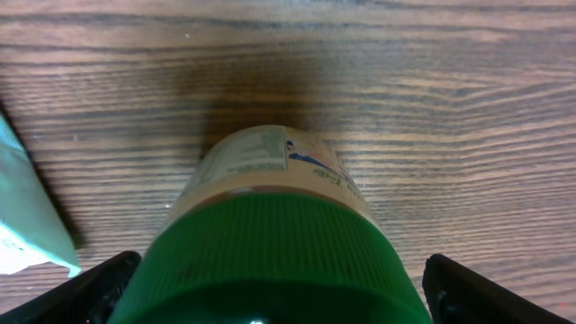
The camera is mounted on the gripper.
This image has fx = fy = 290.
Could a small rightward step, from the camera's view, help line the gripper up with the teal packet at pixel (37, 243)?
no
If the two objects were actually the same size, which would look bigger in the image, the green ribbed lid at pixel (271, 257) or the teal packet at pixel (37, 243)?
the green ribbed lid
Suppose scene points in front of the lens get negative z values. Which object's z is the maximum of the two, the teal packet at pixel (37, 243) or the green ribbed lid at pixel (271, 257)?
the green ribbed lid
